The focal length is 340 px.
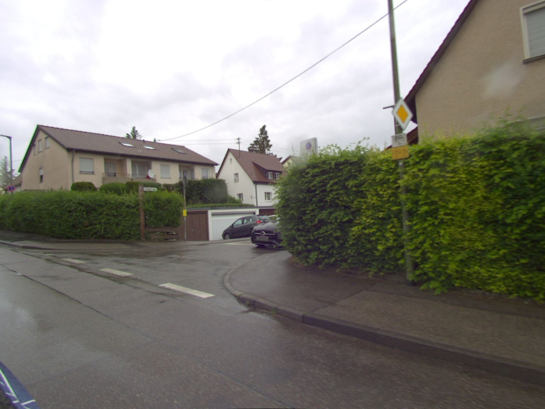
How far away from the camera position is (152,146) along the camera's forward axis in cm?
3949

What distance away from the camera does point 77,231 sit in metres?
16.0

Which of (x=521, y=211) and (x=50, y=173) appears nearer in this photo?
(x=521, y=211)

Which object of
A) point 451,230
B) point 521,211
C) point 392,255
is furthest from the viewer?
point 392,255

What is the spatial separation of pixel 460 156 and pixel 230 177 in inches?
1659

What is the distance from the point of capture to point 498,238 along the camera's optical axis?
4866mm

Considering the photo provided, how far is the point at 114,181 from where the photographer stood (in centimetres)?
2963

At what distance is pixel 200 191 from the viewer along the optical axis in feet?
91.4

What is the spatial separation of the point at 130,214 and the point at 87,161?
1562 cm

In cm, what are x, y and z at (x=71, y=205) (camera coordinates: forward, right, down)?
(1570, -935, 2)

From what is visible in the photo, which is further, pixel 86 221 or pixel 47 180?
pixel 47 180

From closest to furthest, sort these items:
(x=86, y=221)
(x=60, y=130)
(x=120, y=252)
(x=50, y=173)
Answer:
(x=120, y=252) → (x=86, y=221) → (x=60, y=130) → (x=50, y=173)

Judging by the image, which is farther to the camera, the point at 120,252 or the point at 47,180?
the point at 47,180

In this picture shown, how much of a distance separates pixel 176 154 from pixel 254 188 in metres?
10.8

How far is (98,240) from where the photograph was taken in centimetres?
1612

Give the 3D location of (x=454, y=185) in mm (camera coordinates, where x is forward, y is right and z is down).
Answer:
(5230, 2795, -284)

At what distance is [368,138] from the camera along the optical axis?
20.9 ft

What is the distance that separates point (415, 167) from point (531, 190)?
161 centimetres

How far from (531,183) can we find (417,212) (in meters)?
1.57

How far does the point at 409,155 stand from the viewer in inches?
223

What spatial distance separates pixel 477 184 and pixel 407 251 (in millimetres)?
1475

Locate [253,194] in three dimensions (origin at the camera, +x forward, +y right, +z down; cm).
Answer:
(4384, -249, -131)

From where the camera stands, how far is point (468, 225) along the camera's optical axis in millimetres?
5100
